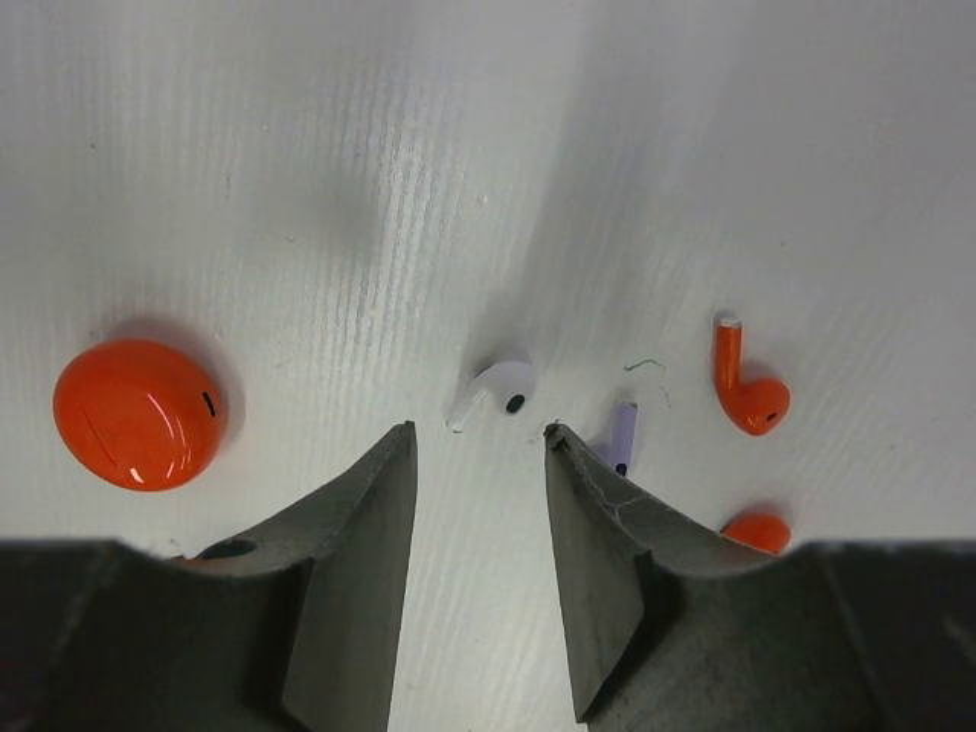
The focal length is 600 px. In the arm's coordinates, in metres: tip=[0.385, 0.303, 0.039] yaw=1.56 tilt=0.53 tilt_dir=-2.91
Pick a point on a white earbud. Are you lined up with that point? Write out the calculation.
White earbud: at (510, 380)
Spot straight below the gripper: (492, 397)
Gap right in the picture ≈ 0.005 m
Gap up in the picture ≈ 0.005 m
Picture right, in the arm's axes = (cos(yaw), sin(yaw)) = (cos(1.56), sin(1.56)) = (0.011, 1.000)
Picture up, in the arm's axes = (-sin(yaw), cos(yaw)) = (-1.000, 0.011)
Move = gap right × picture right + gap up × picture up = 0.005 × (0.011, 1.000) + 0.005 × (-1.000, 0.011) = (-0.005, 0.005) m
Target = tip + move = (0.385, 0.303) + (-0.005, 0.005) = (0.380, 0.308) m
Distance to move = √((-0.005)² + 0.005²) = 0.007 m
Lined up (within 0.02 m)? 0.007 < 0.02, so yes
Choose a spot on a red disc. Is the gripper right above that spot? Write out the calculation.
Red disc: at (141, 415)
Spot straight below the gripper: (492, 397)
Gap right in the picture ≈ -0.098 m
Gap up in the picture ≈ -0.004 m
Picture right, in the arm's axes = (cos(yaw), sin(yaw)) = (cos(1.56), sin(1.56)) = (0.011, 1.000)
Picture up, in the arm's axes = (-sin(yaw), cos(yaw)) = (-1.000, 0.011)
Move = gap right × picture right + gap up × picture up = -0.098 × (0.011, 1.000) + (-0.004) × (-1.000, 0.011) = (0.003, -0.098) m
Target = tip + move = (0.385, 0.303) + (0.003, -0.098) = (0.388, 0.205) m
Distance to move = √(0.003² + (-0.098)²) = 0.098 m
Lined up (within 0.02 m)? 0.098 ≥ 0.02, so no
